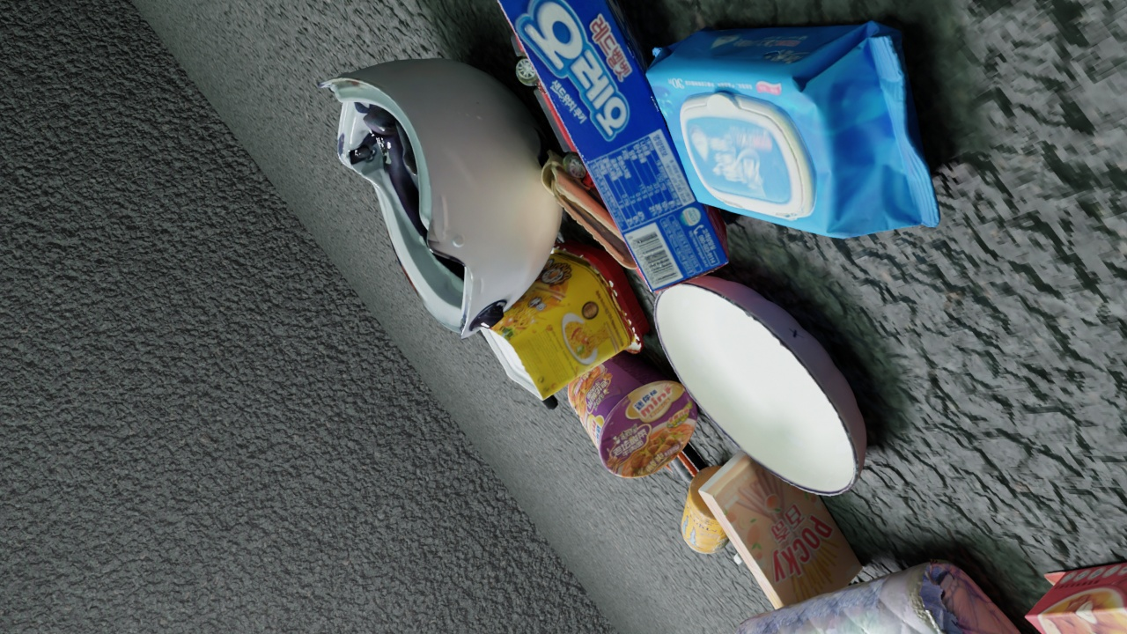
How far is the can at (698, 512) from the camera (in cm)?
86.7
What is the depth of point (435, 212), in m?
0.623
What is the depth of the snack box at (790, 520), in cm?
68.7
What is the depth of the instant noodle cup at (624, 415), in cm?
81.0
